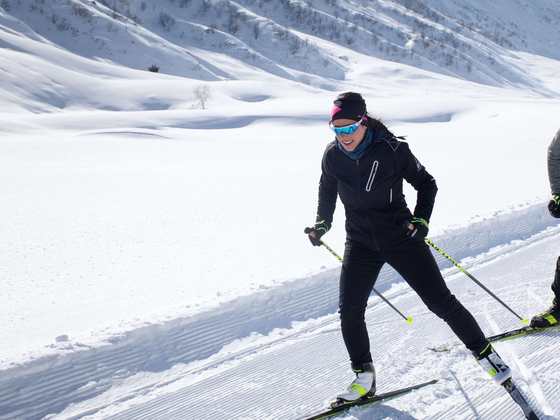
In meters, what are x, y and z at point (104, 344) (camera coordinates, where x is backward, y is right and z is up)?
(-4.21, -1.15, -0.89)

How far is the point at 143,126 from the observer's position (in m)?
20.4

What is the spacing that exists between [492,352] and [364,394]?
788mm

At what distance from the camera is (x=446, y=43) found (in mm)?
63726

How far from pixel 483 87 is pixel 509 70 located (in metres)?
20.3

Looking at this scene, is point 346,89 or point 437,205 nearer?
point 437,205

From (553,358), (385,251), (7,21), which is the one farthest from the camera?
(7,21)

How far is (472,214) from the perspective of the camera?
757 centimetres

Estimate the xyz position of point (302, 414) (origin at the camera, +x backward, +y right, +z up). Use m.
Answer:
(-3.61, 0.14, -1.18)

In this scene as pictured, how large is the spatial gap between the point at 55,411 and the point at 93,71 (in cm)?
3019

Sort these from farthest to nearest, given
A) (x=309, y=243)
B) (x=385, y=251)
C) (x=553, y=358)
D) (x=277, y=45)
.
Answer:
(x=277, y=45) > (x=309, y=243) > (x=553, y=358) > (x=385, y=251)

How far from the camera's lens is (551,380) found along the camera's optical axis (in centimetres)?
385

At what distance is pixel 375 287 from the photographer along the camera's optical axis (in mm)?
5668

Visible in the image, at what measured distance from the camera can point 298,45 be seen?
50345 mm

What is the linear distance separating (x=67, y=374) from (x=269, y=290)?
172 centimetres

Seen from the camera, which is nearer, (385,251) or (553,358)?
(385,251)

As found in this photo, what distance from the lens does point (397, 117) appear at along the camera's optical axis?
24.7 m

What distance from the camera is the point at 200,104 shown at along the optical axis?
1082 inches

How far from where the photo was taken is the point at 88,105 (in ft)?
86.7

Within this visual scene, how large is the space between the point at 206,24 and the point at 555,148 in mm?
50380

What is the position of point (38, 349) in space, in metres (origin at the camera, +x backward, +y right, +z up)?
(-4.10, -1.54, -0.89)

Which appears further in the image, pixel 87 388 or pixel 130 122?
pixel 130 122

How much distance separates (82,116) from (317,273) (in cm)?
1712
